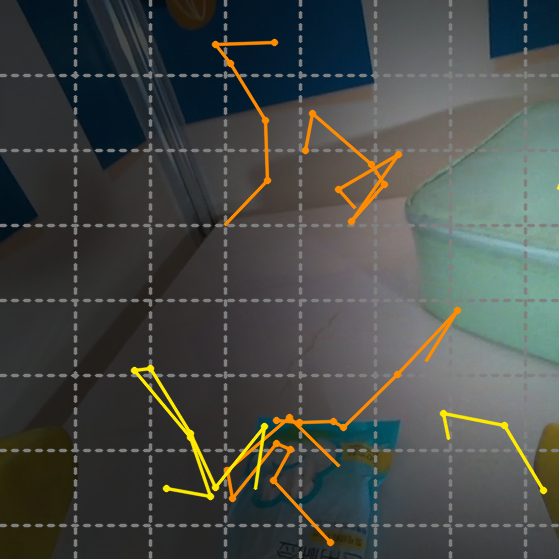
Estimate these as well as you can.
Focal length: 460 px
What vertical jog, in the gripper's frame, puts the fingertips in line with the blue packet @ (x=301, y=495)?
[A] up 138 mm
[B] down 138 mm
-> [B] down 138 mm
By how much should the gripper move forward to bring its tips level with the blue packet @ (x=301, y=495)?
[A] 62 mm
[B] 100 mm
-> [B] 100 mm
